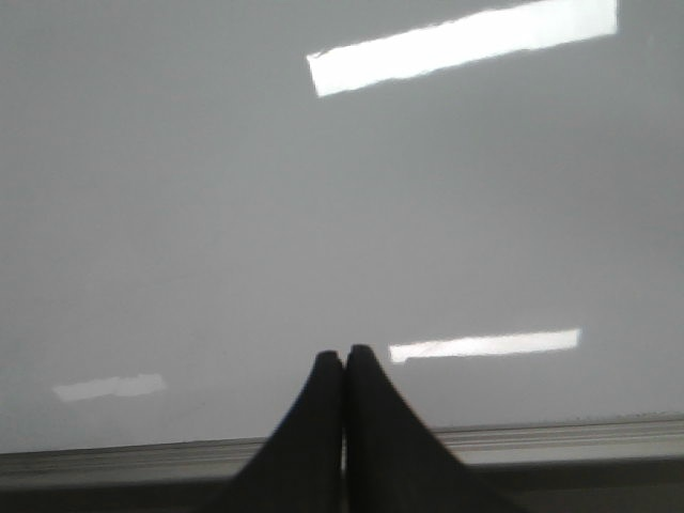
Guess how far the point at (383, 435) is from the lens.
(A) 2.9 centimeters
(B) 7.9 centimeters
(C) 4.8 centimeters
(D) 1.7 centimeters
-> B
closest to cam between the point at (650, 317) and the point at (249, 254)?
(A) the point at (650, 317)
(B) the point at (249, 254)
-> A
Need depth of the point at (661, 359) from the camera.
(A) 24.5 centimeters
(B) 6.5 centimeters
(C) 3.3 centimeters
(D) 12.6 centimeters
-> A
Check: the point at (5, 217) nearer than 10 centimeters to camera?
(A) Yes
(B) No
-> B
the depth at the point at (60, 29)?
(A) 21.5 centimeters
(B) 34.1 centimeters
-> B
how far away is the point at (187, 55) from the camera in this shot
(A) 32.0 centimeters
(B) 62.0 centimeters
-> A
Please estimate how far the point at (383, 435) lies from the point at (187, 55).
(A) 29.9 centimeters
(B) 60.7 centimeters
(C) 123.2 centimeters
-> A
